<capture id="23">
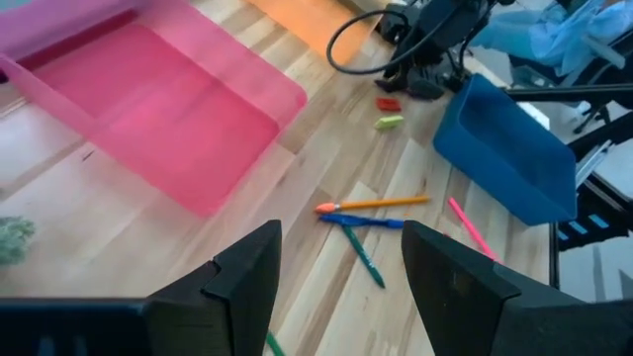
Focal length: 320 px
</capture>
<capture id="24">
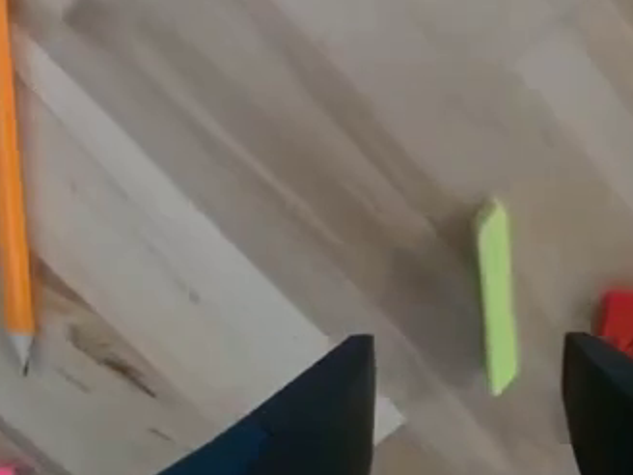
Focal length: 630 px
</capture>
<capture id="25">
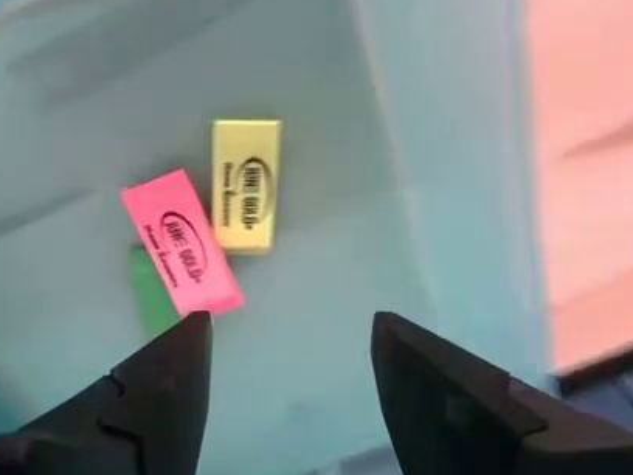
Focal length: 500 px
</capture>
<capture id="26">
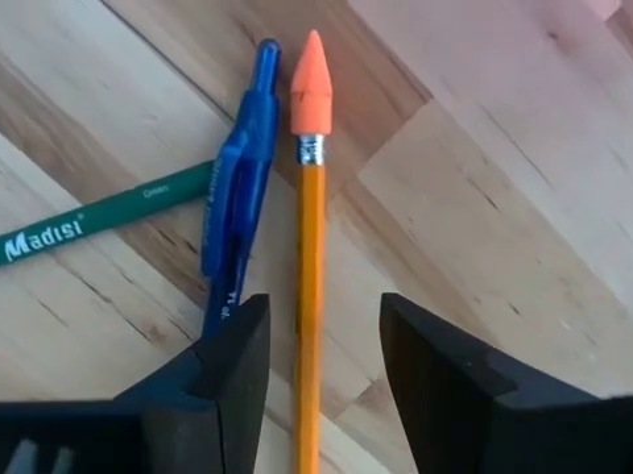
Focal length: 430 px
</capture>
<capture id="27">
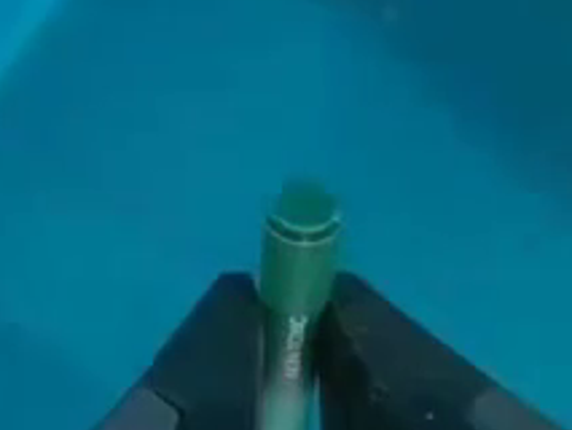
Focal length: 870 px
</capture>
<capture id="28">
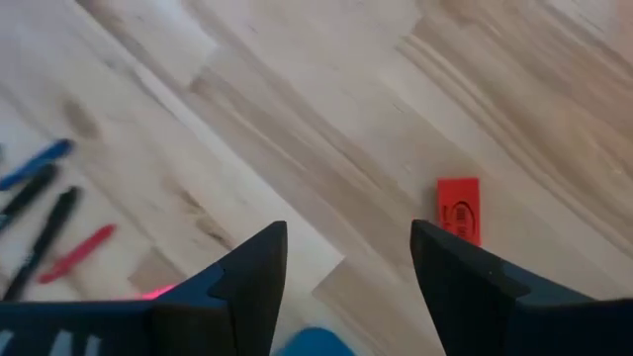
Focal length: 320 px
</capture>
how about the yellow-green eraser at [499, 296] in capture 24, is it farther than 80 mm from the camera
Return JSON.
{"answer": true}
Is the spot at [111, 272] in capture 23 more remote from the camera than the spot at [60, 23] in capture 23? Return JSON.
{"answer": false}
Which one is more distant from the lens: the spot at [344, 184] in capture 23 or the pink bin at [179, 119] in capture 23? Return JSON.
{"answer": "spot at [344, 184] in capture 23"}
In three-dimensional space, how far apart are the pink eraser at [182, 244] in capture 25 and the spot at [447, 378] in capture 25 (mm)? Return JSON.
{"answer_mm": 107}
